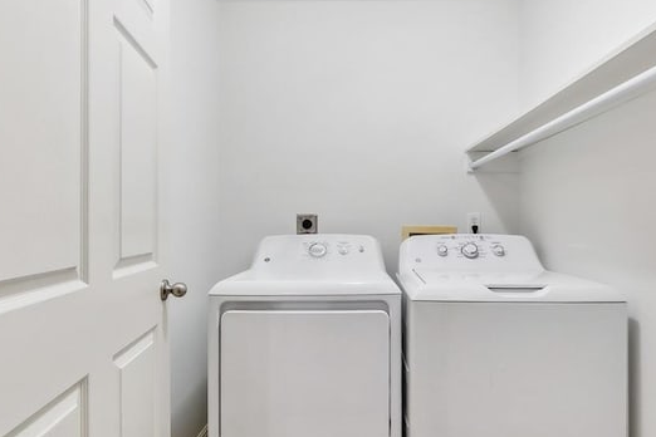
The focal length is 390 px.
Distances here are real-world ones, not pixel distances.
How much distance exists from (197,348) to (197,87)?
1.22 meters

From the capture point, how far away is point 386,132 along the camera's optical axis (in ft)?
6.89

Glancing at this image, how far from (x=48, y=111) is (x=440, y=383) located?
1176 mm

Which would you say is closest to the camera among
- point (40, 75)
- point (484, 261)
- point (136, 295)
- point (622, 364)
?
point (40, 75)

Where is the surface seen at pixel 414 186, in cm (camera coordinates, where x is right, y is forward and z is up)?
(47, 208, 17)

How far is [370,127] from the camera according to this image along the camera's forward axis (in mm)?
2106

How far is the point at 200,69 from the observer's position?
1.88 meters

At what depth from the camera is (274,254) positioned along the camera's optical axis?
183cm

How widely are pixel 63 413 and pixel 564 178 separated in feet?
5.81

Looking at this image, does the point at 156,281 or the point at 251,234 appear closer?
the point at 156,281

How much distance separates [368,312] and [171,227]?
0.84 m

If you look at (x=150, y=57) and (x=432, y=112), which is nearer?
(x=150, y=57)

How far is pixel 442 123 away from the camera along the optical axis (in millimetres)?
2081

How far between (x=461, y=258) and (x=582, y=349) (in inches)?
24.4

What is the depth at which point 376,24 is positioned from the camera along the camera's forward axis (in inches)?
83.1

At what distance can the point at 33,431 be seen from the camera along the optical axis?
1.91 feet

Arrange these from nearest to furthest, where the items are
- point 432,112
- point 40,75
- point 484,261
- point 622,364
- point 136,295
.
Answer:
point 40,75 → point 136,295 → point 622,364 → point 484,261 → point 432,112

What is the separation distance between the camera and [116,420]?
81 centimetres

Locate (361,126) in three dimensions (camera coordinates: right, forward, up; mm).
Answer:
(184, 2111, 498)

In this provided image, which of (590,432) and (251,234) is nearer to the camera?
(590,432)

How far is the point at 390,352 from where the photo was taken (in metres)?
1.28

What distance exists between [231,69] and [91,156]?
1581 millimetres

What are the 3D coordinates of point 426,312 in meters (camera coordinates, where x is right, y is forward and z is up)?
(0.31, 1.21, -0.30)
